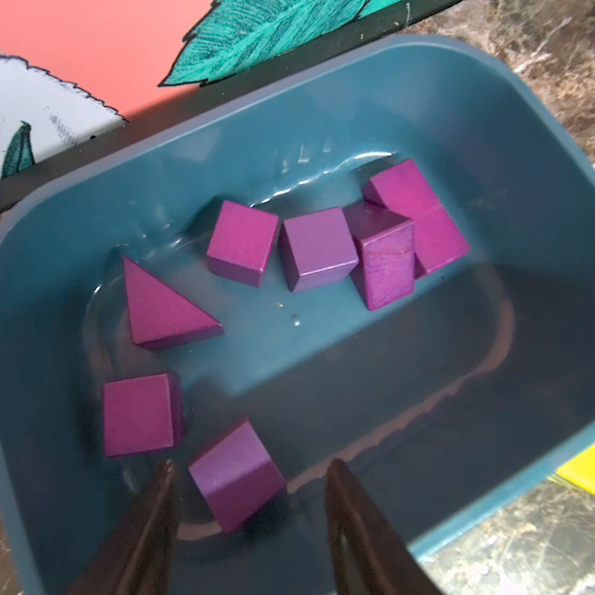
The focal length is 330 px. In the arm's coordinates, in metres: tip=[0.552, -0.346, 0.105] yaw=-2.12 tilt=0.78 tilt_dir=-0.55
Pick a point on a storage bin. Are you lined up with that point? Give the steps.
Storage bin: pixel (565, 242)
Going straight down, the gripper lands at: (249, 455)
Error right in the image ≈ 0.139 m
Error up in the image ≈ 0.081 m
Image right, in the arm's axes = (cos(yaw), sin(yaw)) = (cos(-2.12), sin(-2.12)) = (-0.522, -0.853)
Image up, in the arm's axes = (-sin(yaw), cos(yaw)) = (0.853, -0.522)
Move = error right * image right + error up * image up = 0.139 * (-0.522, -0.853) + 0.081 * (0.853, -0.522) = (-0.003, -0.161) m
Goal = tip + move = (0.552, -0.346) + (-0.003, -0.161) = (0.549, -0.507) m
Length of the move = sqrt((-0.003)^2 + (-0.161)^2) = 0.161 m
Lined up (within 0.02 m)? 0.161 >= 0.02, so no
